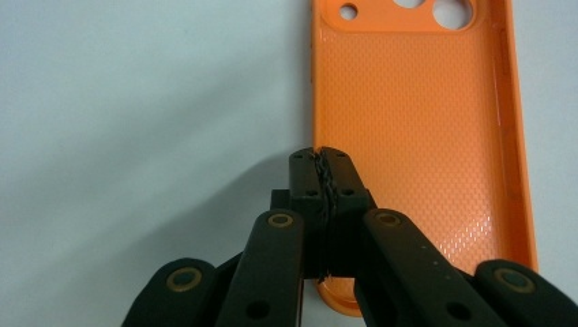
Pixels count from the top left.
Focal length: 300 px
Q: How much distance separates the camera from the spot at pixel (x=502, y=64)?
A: 10.4 centimeters
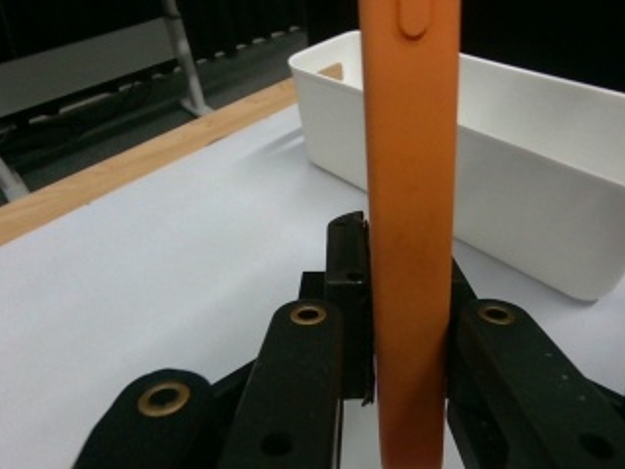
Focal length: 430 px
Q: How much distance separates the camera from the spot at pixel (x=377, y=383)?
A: 8.3 centimeters
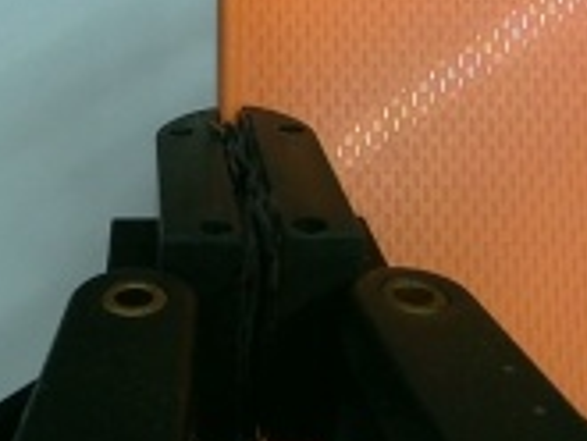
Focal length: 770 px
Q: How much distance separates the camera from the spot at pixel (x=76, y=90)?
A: 26.0 centimeters
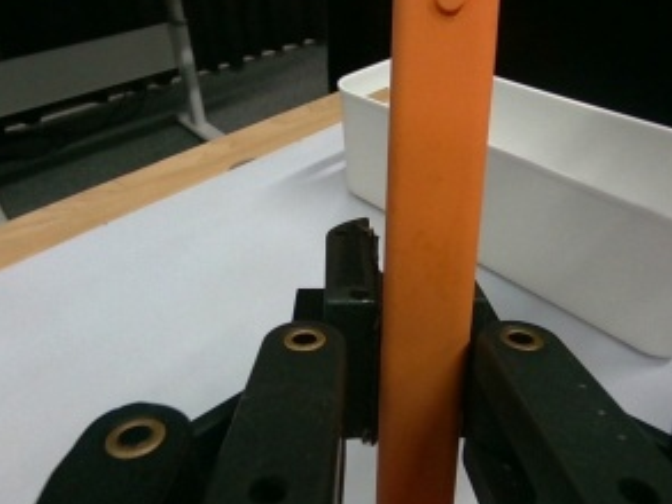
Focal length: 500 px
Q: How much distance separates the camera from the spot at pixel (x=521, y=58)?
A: 99.8 centimeters
